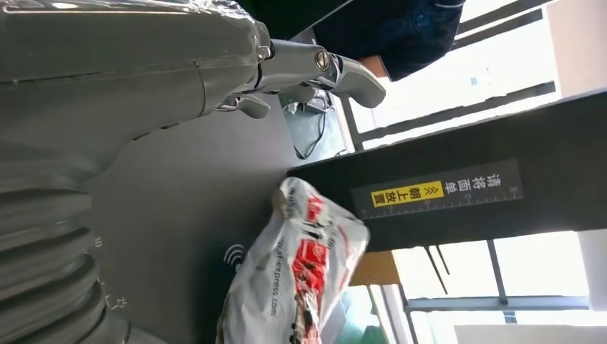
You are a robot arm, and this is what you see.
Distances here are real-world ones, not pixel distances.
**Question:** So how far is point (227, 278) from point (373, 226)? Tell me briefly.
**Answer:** It comes to 21 centimetres.

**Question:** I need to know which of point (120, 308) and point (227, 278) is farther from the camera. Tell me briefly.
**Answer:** Point (227, 278), by depth.

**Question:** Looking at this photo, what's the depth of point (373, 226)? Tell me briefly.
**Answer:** Depth: 44 centimetres.

